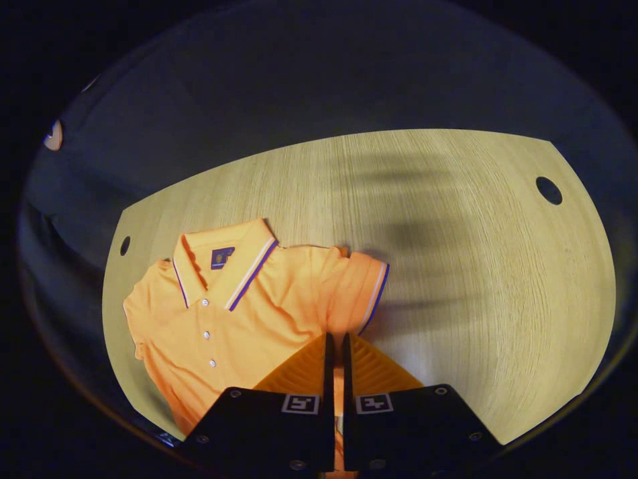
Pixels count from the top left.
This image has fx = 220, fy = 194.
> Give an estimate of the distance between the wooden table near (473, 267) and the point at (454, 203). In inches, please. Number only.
3
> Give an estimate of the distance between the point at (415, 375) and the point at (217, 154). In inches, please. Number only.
17
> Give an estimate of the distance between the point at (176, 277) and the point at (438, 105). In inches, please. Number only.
18
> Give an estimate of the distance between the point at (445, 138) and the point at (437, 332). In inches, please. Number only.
12
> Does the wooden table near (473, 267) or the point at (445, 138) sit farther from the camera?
point at (445, 138)
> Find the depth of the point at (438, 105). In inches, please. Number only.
8
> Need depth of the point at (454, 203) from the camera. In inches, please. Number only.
8
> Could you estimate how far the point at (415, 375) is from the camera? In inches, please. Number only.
6
